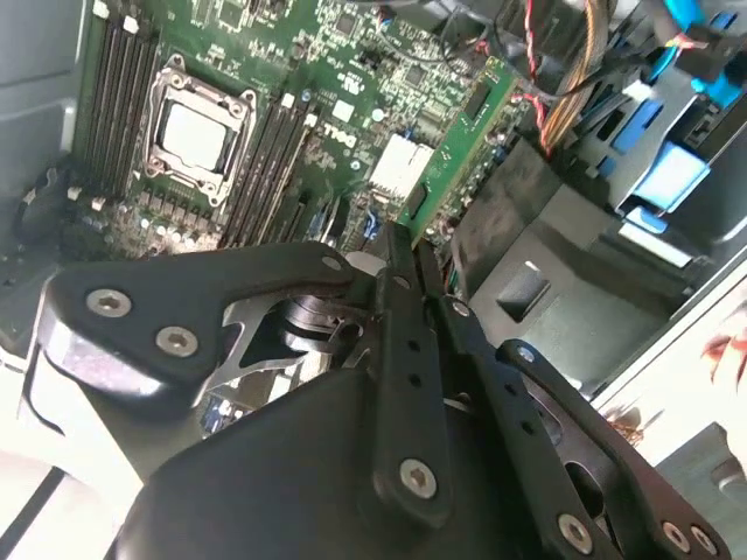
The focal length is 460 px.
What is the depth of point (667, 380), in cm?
47.6
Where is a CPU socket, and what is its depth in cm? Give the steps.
Location: (201, 127)
Edges: (149, 109), (246, 153)
Span in pixels = sqrt((246 - 149)^2 + (153 - 109)^2) = 107 px
Actual span ≈ 7.8 cm
Distance from the camera = focal length * actual span / span in pixels = 460 * 7.8 / 107 = 33.5 cm
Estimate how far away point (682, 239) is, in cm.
24.1
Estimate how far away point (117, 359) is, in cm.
6.8
